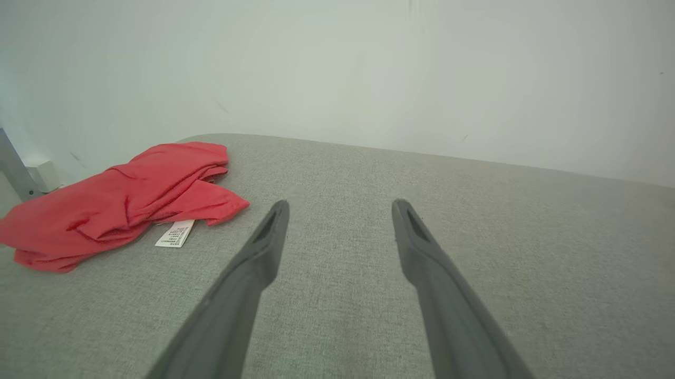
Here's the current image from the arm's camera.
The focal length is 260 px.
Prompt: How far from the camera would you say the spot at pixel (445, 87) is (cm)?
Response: Approx. 55.2 cm

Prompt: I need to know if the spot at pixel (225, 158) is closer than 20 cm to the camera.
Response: No

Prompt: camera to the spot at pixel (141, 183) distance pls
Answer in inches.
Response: Approx. 10.1 in

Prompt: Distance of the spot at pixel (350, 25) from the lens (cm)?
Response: Approx. 50.7 cm

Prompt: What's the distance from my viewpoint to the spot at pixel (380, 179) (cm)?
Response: Approx. 35.0 cm

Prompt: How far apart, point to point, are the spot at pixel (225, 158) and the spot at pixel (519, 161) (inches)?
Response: Approx. 26.0 in

